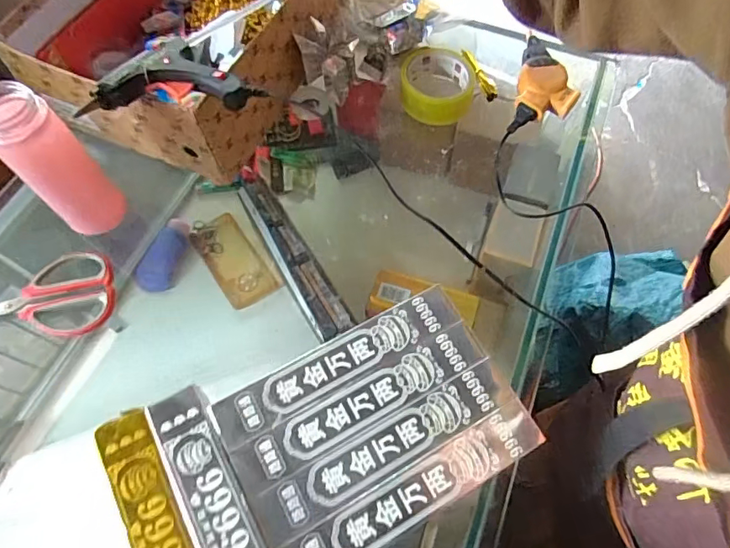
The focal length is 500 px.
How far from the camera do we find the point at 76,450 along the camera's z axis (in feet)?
2.24

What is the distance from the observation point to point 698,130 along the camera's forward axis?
165.5 cm

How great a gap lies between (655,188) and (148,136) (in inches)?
64.85

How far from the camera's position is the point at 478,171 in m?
0.83

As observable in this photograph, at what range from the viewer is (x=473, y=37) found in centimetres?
73.1

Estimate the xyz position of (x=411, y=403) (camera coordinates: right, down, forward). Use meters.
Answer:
(0.041, 0.113, 0.433)

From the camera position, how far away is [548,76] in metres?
0.61

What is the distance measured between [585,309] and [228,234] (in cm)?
69.6

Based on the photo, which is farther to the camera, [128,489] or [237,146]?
[237,146]

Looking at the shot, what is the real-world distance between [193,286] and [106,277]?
0.26m

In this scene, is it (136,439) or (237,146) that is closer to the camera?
(136,439)

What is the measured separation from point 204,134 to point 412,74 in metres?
0.29

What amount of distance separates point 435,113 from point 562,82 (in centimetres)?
16.8

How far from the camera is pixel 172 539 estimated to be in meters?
0.39

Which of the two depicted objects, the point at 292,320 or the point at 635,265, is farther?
the point at 635,265

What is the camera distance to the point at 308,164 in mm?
876

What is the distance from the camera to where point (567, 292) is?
107.7 centimetres

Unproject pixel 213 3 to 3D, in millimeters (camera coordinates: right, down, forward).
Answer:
(-186, -335, 636)

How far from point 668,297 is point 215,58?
0.81 meters

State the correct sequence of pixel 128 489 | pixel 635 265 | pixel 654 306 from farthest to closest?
pixel 635 265 → pixel 654 306 → pixel 128 489

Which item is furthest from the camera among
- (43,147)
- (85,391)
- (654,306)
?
(654,306)

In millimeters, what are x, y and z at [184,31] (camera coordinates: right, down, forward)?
(-225, -304, 647)

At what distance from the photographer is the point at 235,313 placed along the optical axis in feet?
2.50
